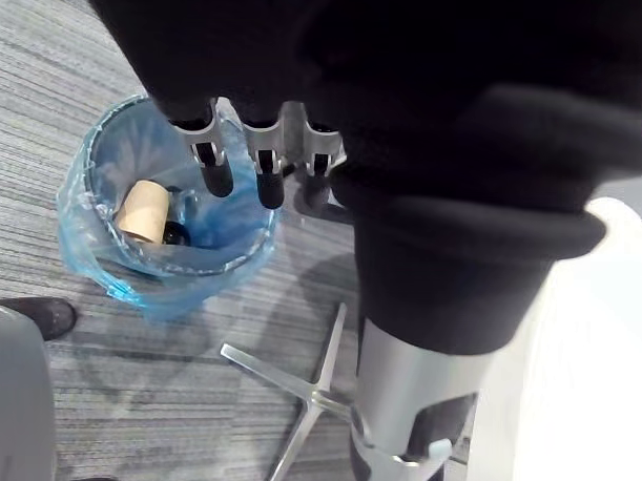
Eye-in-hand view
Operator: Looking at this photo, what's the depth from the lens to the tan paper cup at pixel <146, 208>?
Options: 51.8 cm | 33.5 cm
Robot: 51.8 cm
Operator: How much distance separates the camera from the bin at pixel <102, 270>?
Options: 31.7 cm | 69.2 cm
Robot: 31.7 cm
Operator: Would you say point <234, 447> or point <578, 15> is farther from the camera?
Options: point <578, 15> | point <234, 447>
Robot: point <234, 447>
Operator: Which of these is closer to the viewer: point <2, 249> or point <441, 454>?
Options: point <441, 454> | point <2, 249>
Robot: point <441, 454>
